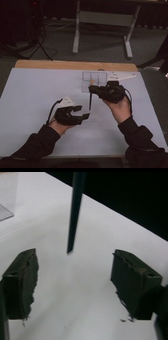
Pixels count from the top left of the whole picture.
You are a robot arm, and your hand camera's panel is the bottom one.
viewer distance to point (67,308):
0.198 m
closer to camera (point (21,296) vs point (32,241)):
point (21,296)
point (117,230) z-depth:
0.394 m
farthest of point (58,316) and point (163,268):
point (163,268)
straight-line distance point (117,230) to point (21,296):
0.353 m
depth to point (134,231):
0.422 m
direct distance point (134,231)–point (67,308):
0.302 m
